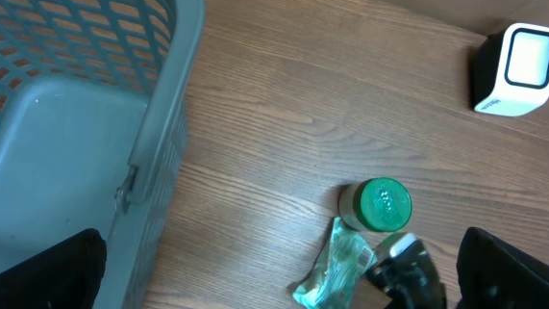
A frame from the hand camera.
- Which side of the image has the jar at pixel (376, 199) in it, right or left?
(A) left
(B) right
- B
- Mirror this picture across its horizontal midline: is the jar at pixel (376, 199) now left or right of centre?
(A) left
(B) right
- B
